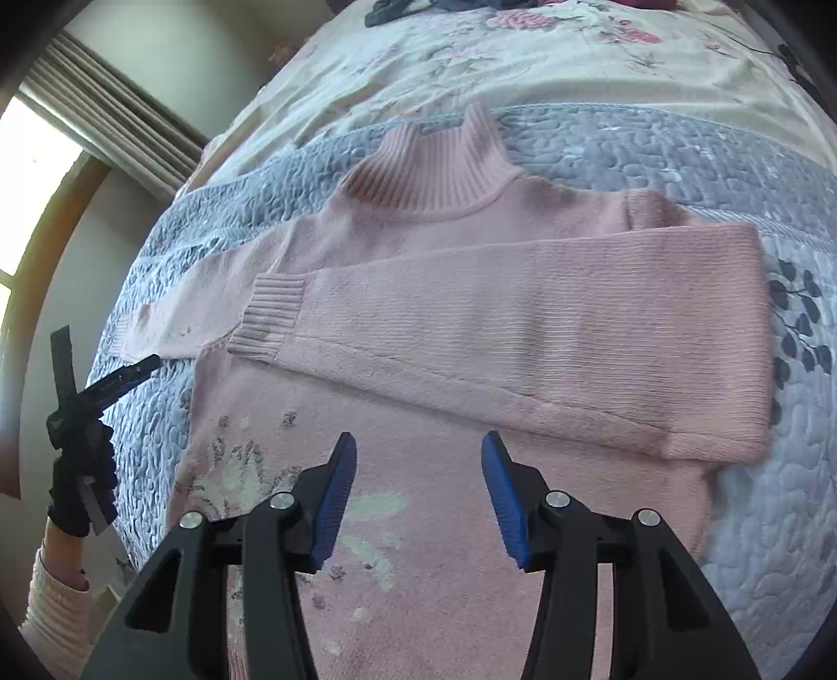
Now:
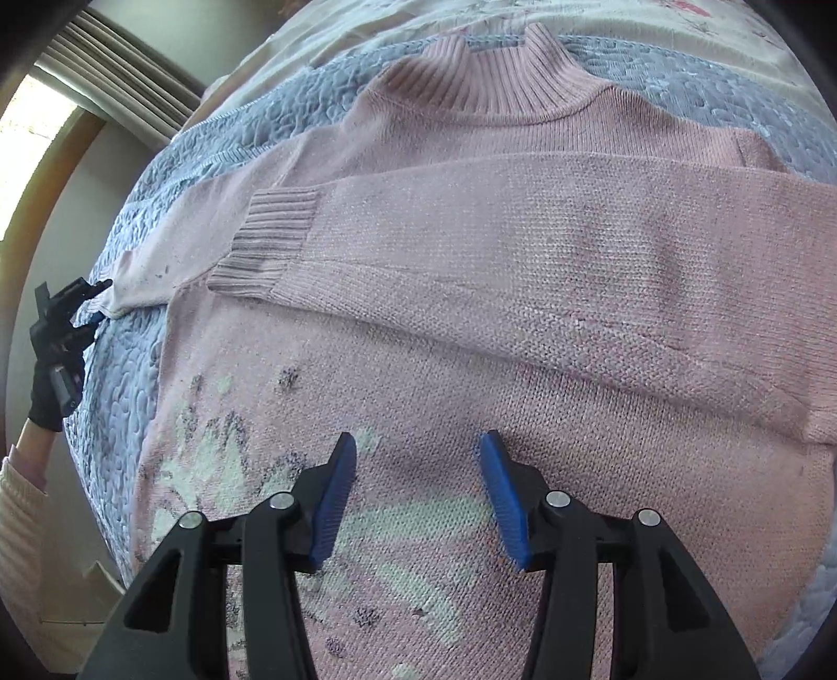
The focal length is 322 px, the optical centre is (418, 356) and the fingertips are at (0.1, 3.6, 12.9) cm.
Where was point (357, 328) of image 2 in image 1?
[331, 386]
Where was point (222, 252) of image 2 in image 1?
[235, 322]
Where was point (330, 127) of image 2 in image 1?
[311, 217]
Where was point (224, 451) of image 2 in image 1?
[245, 468]
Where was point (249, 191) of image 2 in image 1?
[252, 271]
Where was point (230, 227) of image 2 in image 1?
[239, 300]
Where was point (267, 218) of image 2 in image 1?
[268, 299]
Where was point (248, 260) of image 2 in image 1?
[256, 332]
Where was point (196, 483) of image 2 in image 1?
[225, 491]
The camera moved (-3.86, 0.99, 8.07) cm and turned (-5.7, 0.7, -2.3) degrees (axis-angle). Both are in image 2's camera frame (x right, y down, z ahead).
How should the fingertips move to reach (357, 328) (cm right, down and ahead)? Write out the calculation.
Match in image 1: (331, 386)
Lens distortion: too large to triangulate
Estimated depth ≈ 15.4 cm
Right of the camera = (x - centre x) × depth / focal length = (357 - 418) × 15.4 / 322 = -2.9 cm
Down from the camera = (y - centre y) × depth / focal length = (328 - 356) × 15.4 / 322 = -1.3 cm
From the fingertips = (right, down, depth) - fingertips = (-2.9, -1.3, 15.4) - (0.1, 3.6, 12.9) = (-3.0, -4.9, 2.5) cm
Between the fingers? no
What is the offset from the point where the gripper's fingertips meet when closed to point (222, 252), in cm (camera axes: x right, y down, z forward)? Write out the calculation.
Match in image 1: (235, 322)
Lens distortion: too large to triangulate
Estimated depth ≈ 21.9 cm
Right of the camera ≈ -16.1 cm
Down from the camera ≈ -8.5 cm
From the fingertips = (right, down, depth) - fingertips = (-16.1, -8.5, 21.9) - (0.1, 3.6, 12.9) = (-16.2, -12.1, 9.0) cm
Between the fingers? no
